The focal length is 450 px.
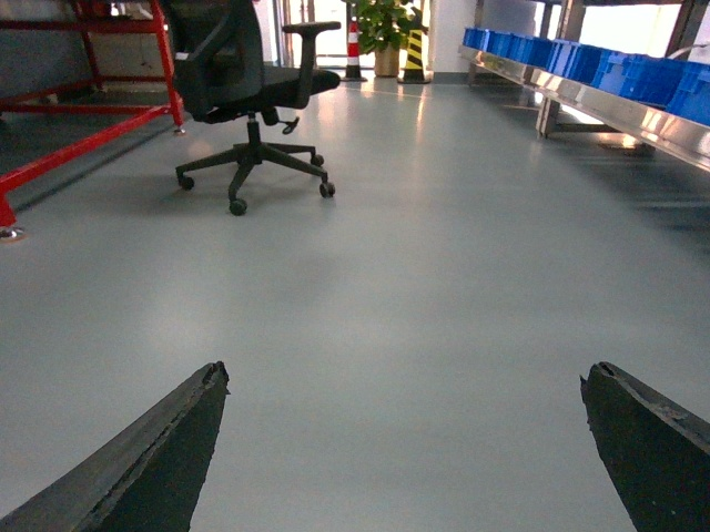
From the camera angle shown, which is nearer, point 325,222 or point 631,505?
point 631,505

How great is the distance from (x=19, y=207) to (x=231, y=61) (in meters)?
0.99

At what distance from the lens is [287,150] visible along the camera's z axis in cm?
209.3

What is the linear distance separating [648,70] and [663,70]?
0.154 feet

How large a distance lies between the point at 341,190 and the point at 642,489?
1.84m

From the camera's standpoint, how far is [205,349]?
99.8cm

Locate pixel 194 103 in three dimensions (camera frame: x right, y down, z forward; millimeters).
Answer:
(-581, -602, 1533)

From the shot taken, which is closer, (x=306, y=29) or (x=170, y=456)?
(x=170, y=456)

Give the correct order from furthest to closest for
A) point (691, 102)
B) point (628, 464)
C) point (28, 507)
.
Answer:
point (691, 102), point (628, 464), point (28, 507)

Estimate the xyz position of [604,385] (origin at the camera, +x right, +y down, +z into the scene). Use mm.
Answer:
(50, 22, 91)

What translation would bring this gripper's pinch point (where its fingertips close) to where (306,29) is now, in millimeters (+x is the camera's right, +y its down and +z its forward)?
(-202, -878, 1422)

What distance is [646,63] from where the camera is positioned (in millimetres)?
1562

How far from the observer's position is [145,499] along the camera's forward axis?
0.237ft

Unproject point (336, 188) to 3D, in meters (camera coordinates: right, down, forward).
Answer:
(-0.110, -0.373, 1.884)

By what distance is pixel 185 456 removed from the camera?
0.08 metres

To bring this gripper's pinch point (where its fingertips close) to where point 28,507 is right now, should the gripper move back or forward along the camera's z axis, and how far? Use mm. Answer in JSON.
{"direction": "back", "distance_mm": 38}

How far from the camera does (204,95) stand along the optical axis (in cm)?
151.2

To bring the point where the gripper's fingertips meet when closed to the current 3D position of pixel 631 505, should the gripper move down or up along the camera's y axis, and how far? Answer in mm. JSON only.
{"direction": "down", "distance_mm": 21}

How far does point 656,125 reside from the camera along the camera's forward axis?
4.609 ft

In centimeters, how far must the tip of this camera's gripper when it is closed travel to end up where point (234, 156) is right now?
187.9

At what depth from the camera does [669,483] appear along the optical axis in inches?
2.96

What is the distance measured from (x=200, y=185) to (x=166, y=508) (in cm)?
198.6

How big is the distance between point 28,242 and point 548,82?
232.9cm

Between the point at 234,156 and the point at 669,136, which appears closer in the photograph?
the point at 669,136

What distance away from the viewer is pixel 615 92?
1721 mm

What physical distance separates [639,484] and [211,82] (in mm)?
1691

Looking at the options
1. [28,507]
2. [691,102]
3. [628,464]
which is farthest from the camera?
[691,102]
